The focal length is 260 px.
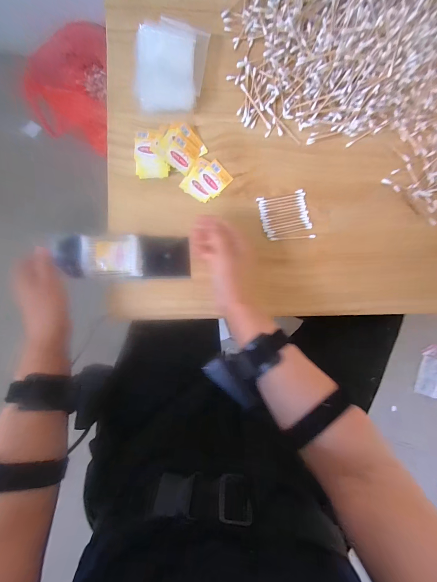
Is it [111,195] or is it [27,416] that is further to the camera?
[111,195]

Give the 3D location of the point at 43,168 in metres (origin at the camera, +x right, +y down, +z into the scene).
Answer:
(-0.697, -0.488, 1.017)

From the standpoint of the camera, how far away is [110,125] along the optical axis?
0.359m

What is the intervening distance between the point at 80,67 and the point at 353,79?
2.644 ft

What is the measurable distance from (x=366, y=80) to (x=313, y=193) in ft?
0.540

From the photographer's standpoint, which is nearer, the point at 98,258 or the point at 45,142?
the point at 98,258

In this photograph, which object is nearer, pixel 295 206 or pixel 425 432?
pixel 295 206

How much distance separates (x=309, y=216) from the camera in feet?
1.275

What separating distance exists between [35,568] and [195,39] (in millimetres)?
616

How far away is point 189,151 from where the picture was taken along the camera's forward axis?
364mm

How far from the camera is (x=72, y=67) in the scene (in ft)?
2.445

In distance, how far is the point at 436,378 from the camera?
0.994 m

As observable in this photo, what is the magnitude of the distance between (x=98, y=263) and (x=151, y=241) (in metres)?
0.075

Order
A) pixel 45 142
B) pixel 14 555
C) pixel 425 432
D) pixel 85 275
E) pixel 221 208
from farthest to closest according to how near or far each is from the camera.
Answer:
pixel 425 432, pixel 45 142, pixel 221 208, pixel 85 275, pixel 14 555

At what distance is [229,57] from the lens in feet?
1.236

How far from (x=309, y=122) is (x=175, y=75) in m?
0.204

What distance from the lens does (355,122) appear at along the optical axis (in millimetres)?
385

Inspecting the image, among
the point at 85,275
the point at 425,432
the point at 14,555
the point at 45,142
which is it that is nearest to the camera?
the point at 14,555

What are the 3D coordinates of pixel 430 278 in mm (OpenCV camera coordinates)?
(365, -22, 438)

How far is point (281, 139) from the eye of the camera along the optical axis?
0.382 meters

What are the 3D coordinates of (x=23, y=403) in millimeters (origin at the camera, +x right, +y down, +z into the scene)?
(-199, 116, 261)

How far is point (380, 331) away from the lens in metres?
0.436

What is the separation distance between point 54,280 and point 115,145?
20.6 centimetres
